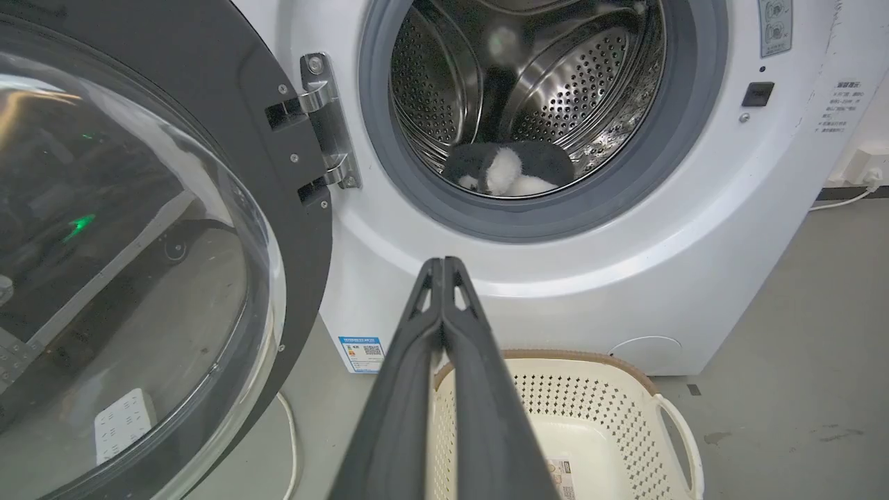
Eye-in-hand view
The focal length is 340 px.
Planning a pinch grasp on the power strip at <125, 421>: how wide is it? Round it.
6 centimeters
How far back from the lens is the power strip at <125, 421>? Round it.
31 centimeters
